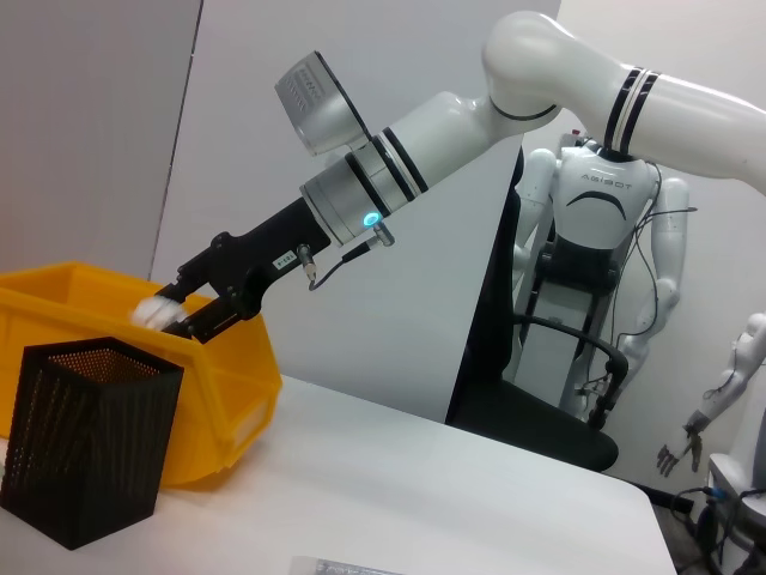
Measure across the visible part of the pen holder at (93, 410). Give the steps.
Actual span ≈ 14.3 cm
Edges: (64, 546), (108, 338)
Span in the image = √((108 − 64)² + (546 − 338)²) = 213 px
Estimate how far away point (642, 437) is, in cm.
286.4
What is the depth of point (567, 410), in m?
2.63
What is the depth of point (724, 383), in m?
2.41
